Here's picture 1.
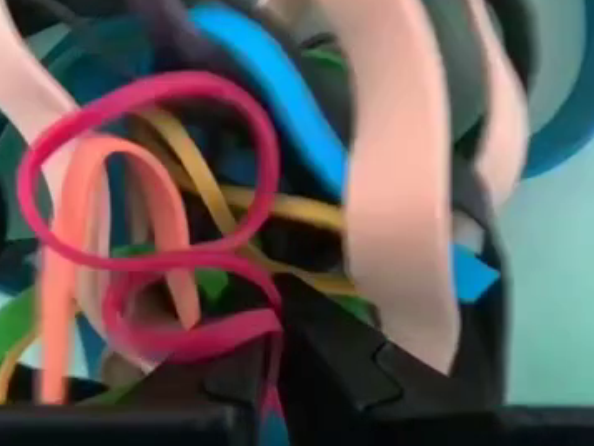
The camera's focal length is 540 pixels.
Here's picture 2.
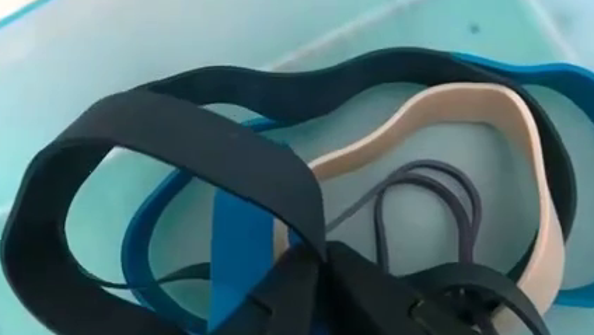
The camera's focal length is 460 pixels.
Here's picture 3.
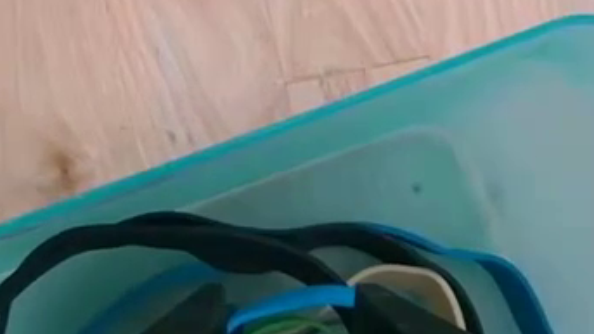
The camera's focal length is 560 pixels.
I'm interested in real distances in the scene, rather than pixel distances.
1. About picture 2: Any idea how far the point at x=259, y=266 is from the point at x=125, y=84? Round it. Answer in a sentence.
The distance from the point at x=259, y=266 to the point at x=125, y=84 is 8 cm.
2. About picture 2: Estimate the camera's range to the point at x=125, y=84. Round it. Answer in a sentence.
As far as I can tell, the point at x=125, y=84 is 15 cm from the camera.
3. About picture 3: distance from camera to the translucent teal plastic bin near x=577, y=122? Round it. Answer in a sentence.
The range from the camera to the translucent teal plastic bin near x=577, y=122 is 19 cm.
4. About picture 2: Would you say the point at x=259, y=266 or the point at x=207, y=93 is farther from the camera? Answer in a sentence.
Of the point at x=259, y=266 and the point at x=207, y=93, the camera is farther from the point at x=207, y=93.
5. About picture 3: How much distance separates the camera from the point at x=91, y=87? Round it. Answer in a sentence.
The point at x=91, y=87 sits 16 cm from the camera.
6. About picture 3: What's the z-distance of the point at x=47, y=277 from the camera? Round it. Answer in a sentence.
Measured from the camera, the point at x=47, y=277 is 15 cm away.
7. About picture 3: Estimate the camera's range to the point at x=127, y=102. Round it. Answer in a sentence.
The camera depth at the point at x=127, y=102 is 16 cm.
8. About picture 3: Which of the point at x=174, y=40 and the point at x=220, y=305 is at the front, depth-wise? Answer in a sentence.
When the point at x=174, y=40 and the point at x=220, y=305 are compared by distance to the camera, the closer is the point at x=220, y=305.
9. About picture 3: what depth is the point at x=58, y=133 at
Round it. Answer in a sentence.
The estimated depth of the point at x=58, y=133 from the camera is 15 cm.
